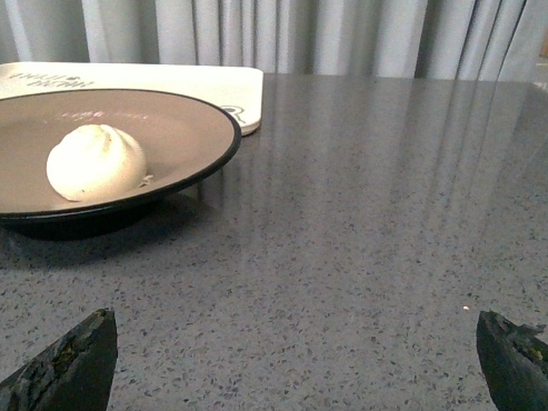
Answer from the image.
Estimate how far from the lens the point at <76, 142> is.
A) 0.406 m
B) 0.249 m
B)
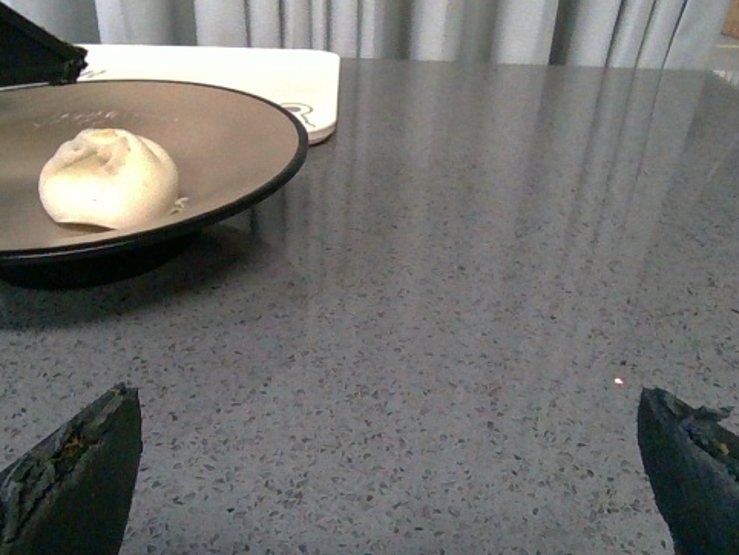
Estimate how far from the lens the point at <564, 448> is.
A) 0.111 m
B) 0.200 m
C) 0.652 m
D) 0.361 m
B)
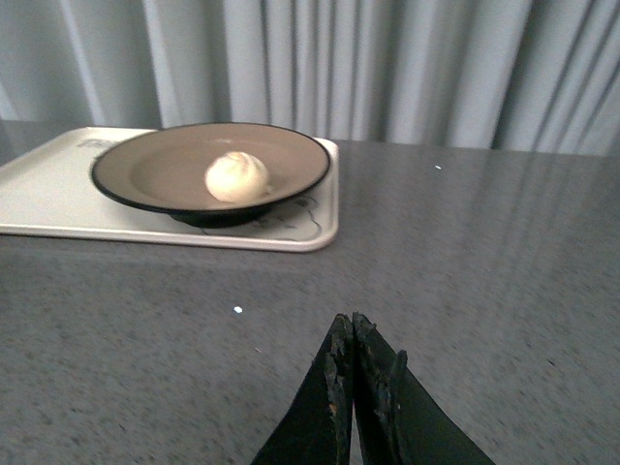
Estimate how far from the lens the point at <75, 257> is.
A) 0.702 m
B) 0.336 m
B)
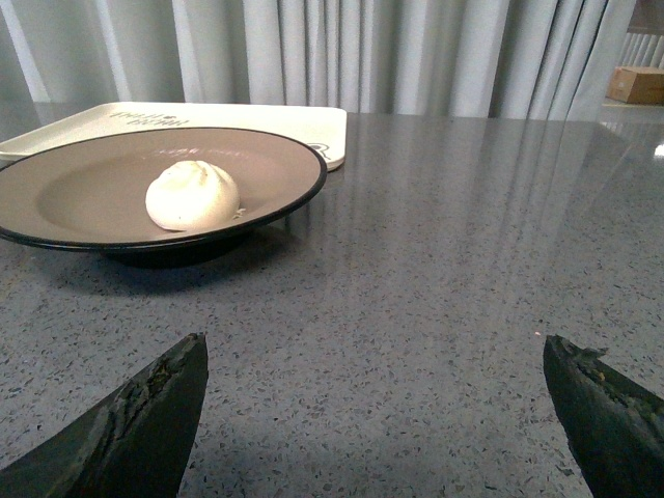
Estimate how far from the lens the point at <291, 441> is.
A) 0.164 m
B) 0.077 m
A)
